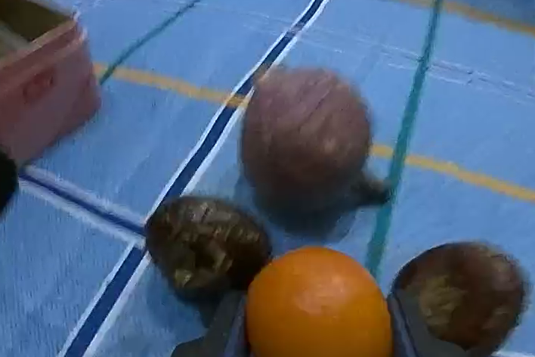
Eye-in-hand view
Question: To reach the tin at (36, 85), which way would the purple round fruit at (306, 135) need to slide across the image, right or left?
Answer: left

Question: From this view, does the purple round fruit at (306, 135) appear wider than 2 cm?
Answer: yes

